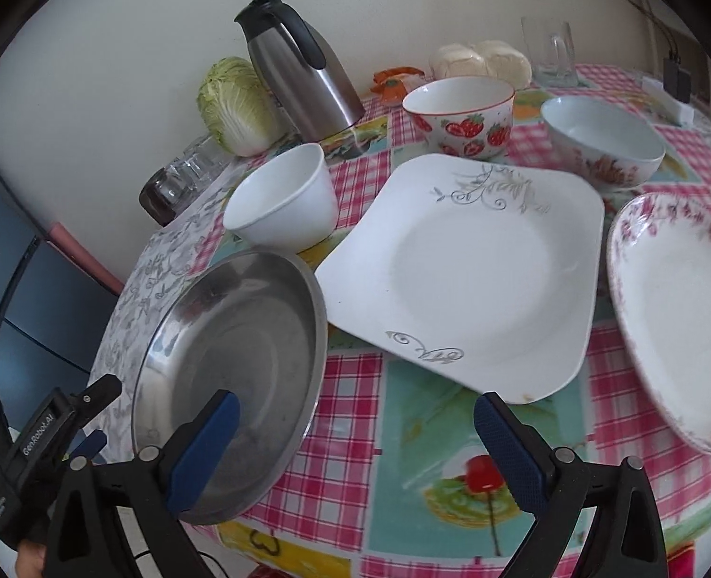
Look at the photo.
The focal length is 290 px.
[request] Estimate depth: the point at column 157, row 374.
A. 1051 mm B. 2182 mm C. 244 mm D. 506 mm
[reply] C
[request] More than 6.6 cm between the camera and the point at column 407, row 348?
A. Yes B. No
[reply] A
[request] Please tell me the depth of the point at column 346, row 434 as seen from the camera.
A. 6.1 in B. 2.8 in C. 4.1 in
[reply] A
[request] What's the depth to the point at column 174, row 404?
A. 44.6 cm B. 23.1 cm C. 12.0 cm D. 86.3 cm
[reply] B
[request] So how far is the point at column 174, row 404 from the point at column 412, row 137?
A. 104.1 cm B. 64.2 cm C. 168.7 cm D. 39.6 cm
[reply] D
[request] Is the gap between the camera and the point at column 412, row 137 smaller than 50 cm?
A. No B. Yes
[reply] B
